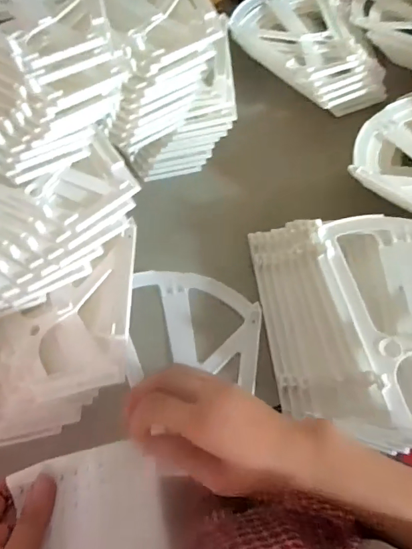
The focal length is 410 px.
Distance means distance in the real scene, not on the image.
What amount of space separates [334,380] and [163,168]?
384 mm

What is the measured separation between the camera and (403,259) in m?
0.506

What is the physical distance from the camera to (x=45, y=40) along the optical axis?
479 mm

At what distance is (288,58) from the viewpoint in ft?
2.020

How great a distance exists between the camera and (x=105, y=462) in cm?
34.9

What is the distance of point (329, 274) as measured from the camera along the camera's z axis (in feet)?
1.672

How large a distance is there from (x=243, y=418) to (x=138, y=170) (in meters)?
0.440

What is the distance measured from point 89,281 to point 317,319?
10.92 inches

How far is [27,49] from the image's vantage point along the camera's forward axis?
0.465 meters

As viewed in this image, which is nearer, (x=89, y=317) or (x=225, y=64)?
(x=89, y=317)

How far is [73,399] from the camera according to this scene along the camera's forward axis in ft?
1.432

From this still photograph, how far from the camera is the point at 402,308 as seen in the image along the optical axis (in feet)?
1.598

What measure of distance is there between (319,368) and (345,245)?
6.90 inches

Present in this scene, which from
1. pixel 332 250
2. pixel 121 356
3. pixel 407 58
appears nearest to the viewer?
pixel 121 356

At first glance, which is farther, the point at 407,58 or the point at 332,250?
the point at 407,58

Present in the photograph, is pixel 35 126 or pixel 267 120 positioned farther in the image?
pixel 267 120

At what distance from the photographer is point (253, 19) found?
678mm

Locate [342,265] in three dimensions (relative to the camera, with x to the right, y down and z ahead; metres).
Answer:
(0.163, -0.013, 0.505)

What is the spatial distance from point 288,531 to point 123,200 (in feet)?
1.156

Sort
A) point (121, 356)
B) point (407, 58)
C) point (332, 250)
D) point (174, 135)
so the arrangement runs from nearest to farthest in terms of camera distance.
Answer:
point (121, 356), point (332, 250), point (174, 135), point (407, 58)

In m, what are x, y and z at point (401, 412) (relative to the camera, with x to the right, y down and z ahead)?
(0.194, 0.136, 0.436)

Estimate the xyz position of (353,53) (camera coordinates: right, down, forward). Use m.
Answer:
(0.232, -0.352, 0.633)

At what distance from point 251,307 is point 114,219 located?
21.6 cm
